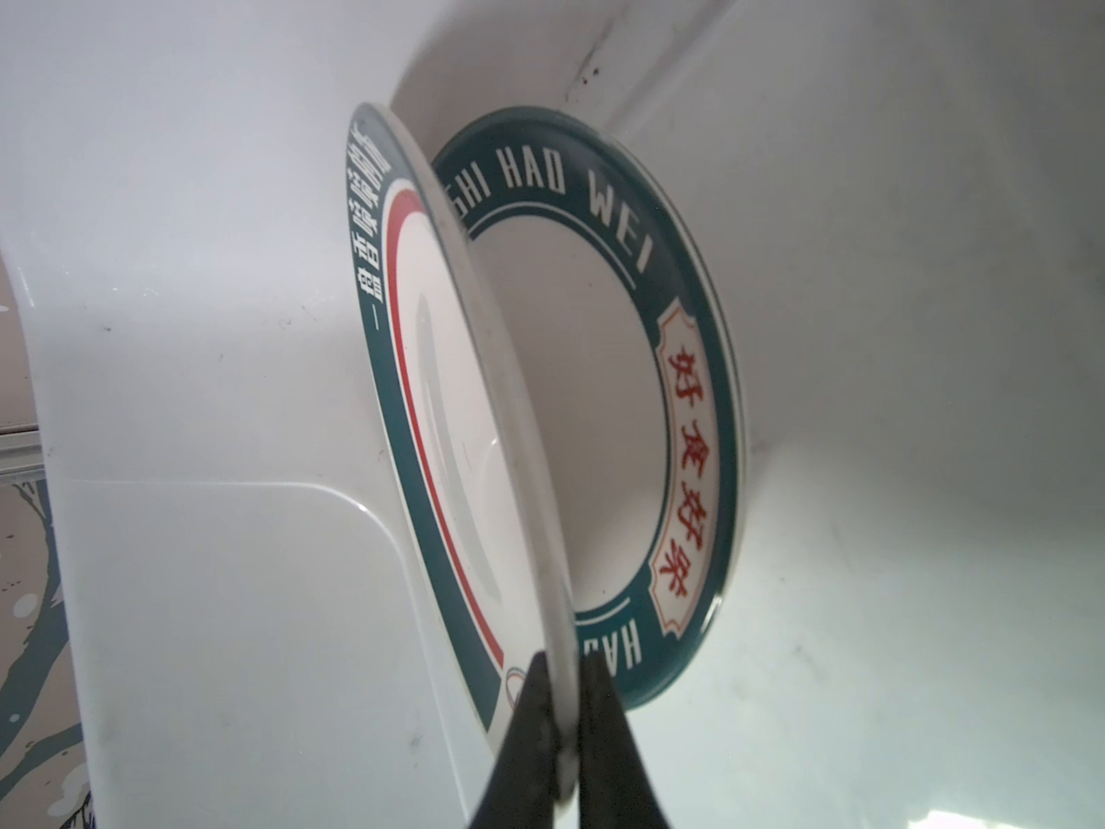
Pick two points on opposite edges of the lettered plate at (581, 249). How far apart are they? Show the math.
Real size: about 12.3 cm
Edge pixels: (538, 108), (699, 641)
Size in pixels = sqrt((699 - 538)^2 + (641 - 108)^2) = 557 px
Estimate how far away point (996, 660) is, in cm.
8.3
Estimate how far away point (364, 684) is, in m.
0.198
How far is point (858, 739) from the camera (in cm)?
10.4
